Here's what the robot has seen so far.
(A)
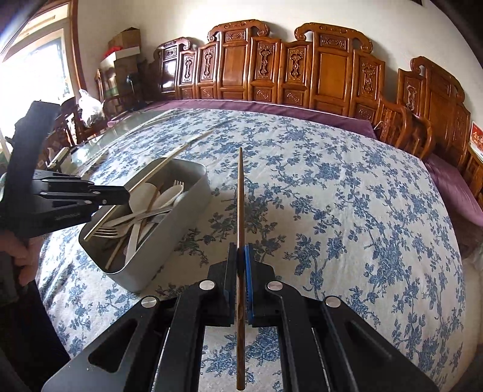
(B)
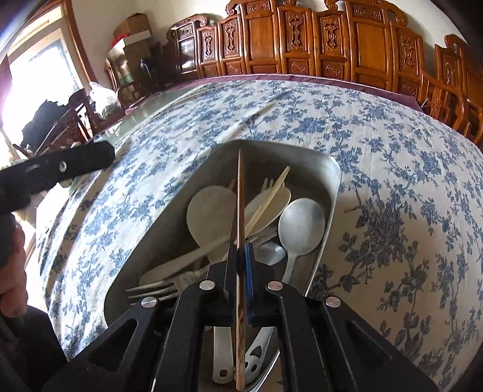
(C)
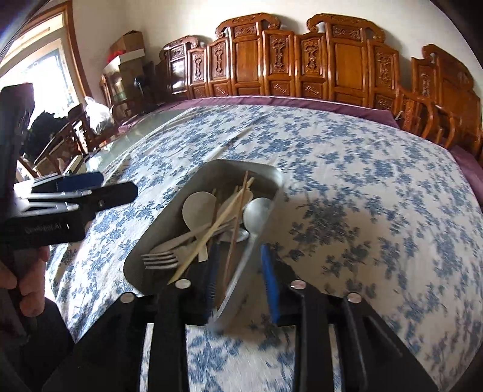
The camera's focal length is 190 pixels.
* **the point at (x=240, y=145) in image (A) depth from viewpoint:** 43 cm
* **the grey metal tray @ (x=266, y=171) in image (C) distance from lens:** 24 cm
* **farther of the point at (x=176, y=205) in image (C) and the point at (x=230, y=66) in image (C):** the point at (x=230, y=66) in image (C)
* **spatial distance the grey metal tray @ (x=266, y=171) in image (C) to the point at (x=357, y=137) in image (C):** 31 cm
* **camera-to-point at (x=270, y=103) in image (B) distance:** 36 cm
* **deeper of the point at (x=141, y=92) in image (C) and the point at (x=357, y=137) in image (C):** the point at (x=141, y=92) in image (C)
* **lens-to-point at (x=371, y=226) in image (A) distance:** 24 cm
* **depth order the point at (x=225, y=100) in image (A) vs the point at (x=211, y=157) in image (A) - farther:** the point at (x=225, y=100) in image (A)
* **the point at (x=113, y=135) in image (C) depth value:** 138 cm
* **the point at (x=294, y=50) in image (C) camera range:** 85 cm
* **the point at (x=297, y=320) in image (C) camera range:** 6 cm
